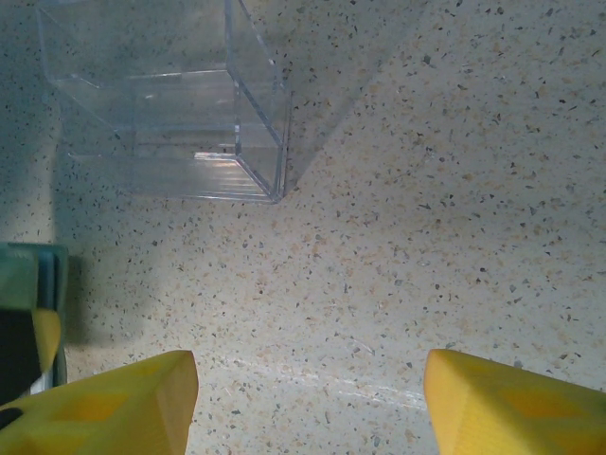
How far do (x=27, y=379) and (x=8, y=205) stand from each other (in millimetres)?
154

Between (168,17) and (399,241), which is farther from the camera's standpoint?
(168,17)

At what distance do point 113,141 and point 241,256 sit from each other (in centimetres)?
11.7

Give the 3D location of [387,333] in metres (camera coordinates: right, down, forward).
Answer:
(0.041, 0.050, 0.181)

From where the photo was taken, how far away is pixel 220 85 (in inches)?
8.22

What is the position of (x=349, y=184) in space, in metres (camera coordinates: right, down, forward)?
(0.023, -0.023, 0.185)

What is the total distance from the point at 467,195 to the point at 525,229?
28 millimetres

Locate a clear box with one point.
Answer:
(161, 104)

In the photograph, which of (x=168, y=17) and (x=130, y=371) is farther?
(x=168, y=17)

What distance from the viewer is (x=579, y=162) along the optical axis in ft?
0.50

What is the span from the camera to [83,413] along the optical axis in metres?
0.07

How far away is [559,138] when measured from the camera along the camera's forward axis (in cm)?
15.5

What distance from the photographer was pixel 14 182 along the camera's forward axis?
269mm

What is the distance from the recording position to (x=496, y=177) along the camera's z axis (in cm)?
16.3

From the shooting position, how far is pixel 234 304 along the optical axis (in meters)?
0.21

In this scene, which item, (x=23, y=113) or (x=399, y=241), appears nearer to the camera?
(x=399, y=241)

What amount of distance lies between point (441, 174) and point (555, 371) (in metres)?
0.10

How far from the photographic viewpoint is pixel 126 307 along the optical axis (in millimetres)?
236
